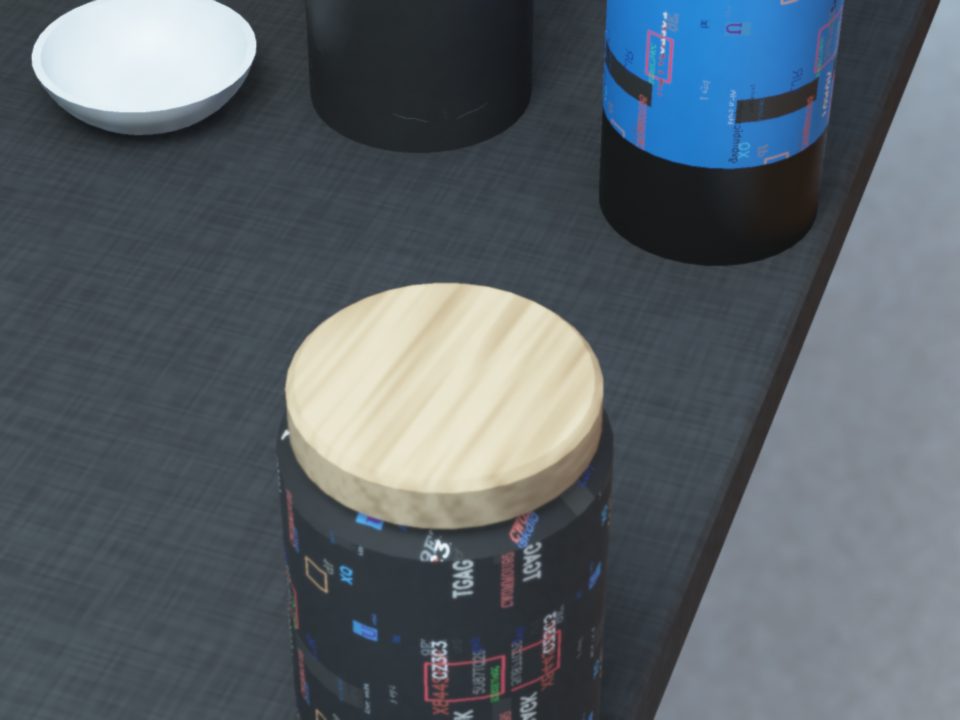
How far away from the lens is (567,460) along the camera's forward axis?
0.501 metres

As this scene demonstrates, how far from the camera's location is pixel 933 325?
1770 millimetres

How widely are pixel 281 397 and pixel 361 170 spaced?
12.3 cm

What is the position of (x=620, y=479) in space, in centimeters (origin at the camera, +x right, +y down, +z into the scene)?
(4.2, 3.6, 66.7)

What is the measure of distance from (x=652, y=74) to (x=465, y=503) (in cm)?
25.4

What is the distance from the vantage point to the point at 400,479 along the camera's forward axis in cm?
49.0

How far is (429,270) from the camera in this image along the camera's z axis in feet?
2.440

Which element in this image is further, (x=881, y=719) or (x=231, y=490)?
(x=881, y=719)

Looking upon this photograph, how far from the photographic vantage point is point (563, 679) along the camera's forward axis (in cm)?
54.2

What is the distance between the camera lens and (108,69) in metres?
0.827

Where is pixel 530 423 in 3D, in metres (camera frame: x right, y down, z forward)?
(0.011, 0.014, 0.504)

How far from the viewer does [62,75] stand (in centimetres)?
81.2

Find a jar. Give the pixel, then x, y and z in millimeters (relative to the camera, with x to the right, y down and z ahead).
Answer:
(446, 510), at (-7, 33, 493)

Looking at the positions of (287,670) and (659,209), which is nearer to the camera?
(287,670)

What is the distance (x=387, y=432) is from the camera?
0.501 m

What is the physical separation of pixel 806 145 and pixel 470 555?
10.94 inches

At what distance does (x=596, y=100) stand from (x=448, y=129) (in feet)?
0.209

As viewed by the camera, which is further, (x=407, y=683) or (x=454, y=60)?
(x=454, y=60)
